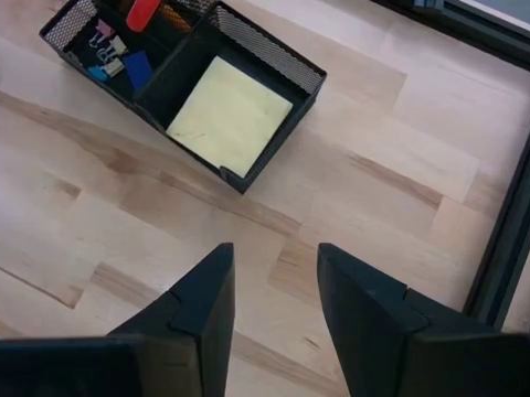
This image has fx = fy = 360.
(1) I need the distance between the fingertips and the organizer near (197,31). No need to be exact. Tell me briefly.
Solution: 23 cm.
